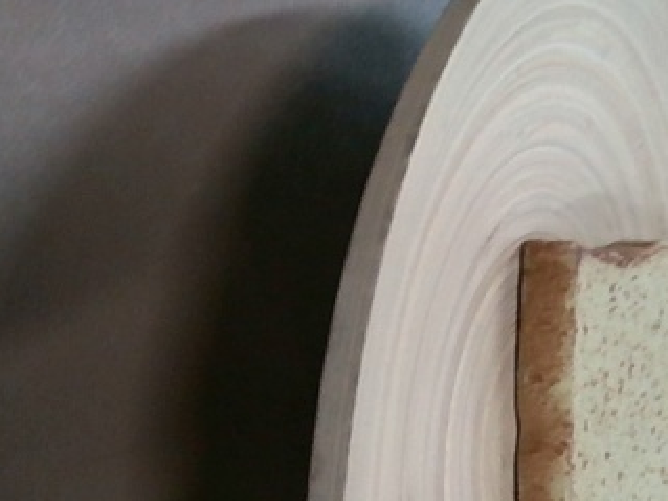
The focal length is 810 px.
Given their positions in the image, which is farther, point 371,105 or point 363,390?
point 371,105

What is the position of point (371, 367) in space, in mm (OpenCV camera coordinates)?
(7, 20, 138)

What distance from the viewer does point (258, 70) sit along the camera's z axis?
21.0 cm

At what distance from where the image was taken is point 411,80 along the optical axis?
0.17 m

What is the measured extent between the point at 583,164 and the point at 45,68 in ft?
0.55

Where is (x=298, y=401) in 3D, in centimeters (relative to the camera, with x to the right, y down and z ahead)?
(-0.9, 4.0, 21.2)

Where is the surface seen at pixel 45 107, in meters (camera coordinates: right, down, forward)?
(-0.056, -0.027, 0.166)

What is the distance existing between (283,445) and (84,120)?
9.1 centimetres

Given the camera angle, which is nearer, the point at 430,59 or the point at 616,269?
the point at 430,59

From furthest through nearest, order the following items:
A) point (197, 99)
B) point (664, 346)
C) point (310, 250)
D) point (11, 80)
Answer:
1. point (664, 346)
2. point (310, 250)
3. point (197, 99)
4. point (11, 80)

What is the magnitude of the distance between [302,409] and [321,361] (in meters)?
0.01

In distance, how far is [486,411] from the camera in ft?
0.75

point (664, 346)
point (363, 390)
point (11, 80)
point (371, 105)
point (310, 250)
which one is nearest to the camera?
point (363, 390)

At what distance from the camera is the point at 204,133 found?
19.6 centimetres

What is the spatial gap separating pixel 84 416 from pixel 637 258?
0.18 metres

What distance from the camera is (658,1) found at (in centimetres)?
26.7

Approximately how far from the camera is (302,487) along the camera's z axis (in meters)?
0.21

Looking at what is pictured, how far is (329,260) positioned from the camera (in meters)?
0.23

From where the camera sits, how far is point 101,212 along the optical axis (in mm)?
174

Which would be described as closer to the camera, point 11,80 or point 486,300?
point 11,80

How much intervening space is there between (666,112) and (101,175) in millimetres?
205

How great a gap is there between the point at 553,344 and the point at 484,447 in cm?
3.6

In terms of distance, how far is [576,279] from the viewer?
234 millimetres
